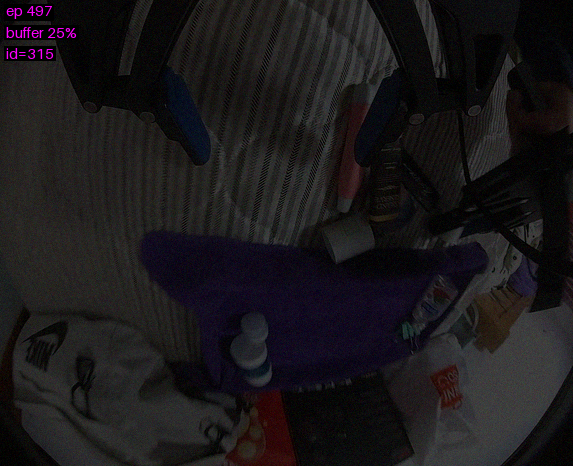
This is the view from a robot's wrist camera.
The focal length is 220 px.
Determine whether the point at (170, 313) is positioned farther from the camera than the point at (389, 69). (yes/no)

Yes

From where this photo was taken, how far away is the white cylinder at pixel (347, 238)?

Approximately 14.6 cm

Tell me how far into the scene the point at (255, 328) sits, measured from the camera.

Approximately 17.9 cm

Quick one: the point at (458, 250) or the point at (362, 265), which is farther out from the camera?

The point at (458, 250)

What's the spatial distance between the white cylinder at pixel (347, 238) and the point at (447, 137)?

Approximately 13.7 cm

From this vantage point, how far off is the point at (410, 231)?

Approximately 19.0 cm

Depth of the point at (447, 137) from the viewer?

Approximately 14.7 cm

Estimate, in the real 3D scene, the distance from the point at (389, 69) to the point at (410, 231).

Approximately 14.8 cm

